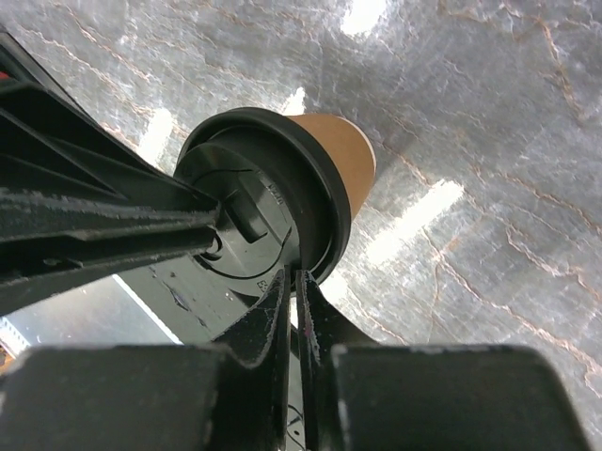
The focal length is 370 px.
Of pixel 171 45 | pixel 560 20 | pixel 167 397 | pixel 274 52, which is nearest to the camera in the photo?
pixel 167 397

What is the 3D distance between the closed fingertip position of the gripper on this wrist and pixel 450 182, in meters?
0.12

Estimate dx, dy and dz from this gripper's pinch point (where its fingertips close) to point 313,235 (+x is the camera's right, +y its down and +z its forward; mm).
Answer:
(8, -17, -2)

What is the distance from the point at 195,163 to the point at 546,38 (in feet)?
0.55

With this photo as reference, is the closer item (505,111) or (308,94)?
(505,111)

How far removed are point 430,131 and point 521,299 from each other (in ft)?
0.37

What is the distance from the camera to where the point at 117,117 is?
31.3cm

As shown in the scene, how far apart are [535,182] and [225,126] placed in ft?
0.52

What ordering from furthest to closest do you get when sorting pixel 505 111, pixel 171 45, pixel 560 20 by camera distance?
1. pixel 171 45
2. pixel 505 111
3. pixel 560 20

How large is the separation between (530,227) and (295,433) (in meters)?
0.29

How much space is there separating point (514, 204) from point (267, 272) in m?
0.14

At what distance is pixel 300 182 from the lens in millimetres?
142

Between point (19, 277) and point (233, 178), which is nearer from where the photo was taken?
point (19, 277)

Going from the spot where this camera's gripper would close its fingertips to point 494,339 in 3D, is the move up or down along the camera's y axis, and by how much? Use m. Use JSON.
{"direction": "down", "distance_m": 0.052}

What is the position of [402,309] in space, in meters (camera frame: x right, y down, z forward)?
(0.072, 0.058, 0.258)

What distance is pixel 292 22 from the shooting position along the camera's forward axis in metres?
0.21

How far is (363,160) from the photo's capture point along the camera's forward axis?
7.78 inches

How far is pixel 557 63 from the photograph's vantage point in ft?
0.55

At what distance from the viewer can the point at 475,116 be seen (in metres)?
0.19

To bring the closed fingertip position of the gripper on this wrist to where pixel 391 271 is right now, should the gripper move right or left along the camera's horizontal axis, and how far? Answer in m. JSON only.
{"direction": "right", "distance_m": 0.065}

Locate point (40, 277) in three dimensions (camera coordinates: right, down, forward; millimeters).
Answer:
(-79, 16, 112)

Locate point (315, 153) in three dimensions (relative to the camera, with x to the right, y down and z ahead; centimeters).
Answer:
(0.6, -2.8, 14.4)

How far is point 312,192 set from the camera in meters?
0.14

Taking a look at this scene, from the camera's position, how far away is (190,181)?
156 mm

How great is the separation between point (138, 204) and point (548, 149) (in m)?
0.19

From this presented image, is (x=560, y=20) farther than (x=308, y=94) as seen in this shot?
No

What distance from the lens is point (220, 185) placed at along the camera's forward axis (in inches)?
5.86
